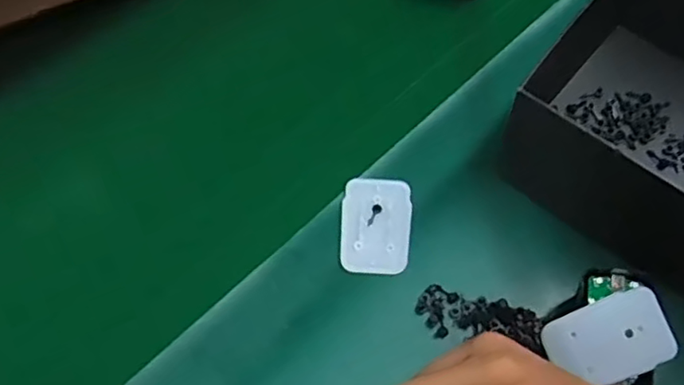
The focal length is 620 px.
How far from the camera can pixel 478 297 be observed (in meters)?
0.377

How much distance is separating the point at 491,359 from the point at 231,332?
19.3 cm

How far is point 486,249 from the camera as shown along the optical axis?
400 mm

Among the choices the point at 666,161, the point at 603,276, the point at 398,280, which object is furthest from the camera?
the point at 666,161

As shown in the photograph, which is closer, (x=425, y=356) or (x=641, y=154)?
(x=425, y=356)

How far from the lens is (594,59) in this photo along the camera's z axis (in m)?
0.467

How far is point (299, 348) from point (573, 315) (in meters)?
0.161

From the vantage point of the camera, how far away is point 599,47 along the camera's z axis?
471mm

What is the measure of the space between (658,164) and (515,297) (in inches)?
5.87

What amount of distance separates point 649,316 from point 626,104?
0.183m

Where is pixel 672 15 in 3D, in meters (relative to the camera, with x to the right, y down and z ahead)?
(0.248, -0.132, 0.456)

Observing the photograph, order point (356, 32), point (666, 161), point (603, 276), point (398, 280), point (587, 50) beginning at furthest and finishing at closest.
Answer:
point (356, 32), point (587, 50), point (666, 161), point (398, 280), point (603, 276)

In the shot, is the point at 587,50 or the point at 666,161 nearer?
the point at 666,161

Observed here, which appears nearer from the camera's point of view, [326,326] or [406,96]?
[326,326]

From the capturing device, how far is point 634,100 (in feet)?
1.477

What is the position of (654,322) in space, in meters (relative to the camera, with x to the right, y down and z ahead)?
(0.175, 0.073, 0.332)

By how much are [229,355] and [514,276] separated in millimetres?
184

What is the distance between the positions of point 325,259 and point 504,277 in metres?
0.116

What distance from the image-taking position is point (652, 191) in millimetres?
335

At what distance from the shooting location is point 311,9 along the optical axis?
0.538 m

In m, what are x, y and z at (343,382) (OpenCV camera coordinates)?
(0.001, 0.112, 0.359)

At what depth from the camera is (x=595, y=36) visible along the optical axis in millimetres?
472

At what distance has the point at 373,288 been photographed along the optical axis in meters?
0.383
